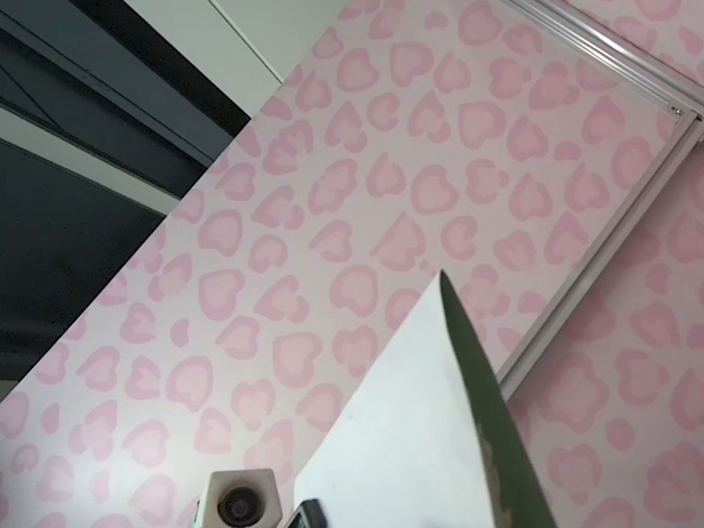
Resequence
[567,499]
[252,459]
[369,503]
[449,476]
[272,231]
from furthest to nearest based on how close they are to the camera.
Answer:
[272,231], [252,459], [567,499], [369,503], [449,476]

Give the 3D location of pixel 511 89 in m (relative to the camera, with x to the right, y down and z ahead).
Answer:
(0.235, -0.240, 0.696)

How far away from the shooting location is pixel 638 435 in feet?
1.765

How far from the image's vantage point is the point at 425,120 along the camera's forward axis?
0.740 m

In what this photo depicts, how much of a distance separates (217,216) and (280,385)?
26.3 centimetres

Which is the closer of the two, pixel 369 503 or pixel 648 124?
pixel 369 503

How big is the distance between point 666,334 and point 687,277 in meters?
0.073

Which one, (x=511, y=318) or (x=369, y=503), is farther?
(x=511, y=318)

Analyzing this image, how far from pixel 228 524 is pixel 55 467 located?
66.6 cm

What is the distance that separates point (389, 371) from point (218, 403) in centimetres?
66.4

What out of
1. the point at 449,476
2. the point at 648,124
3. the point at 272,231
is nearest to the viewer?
the point at 449,476

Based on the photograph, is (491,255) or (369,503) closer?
(369,503)

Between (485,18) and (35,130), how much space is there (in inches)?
65.75

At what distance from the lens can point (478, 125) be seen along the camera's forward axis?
705 mm

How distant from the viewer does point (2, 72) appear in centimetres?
232.3

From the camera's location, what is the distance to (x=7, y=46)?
7.480 ft

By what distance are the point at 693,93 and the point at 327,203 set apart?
52.6 cm

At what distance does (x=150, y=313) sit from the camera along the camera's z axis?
0.830 metres

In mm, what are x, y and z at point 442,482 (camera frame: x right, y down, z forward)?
(18, 40, 99)

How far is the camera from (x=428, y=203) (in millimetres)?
709

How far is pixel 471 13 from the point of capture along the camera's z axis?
0.749m

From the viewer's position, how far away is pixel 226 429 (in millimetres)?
742

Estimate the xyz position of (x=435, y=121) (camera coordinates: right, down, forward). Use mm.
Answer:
(127, -198, 733)
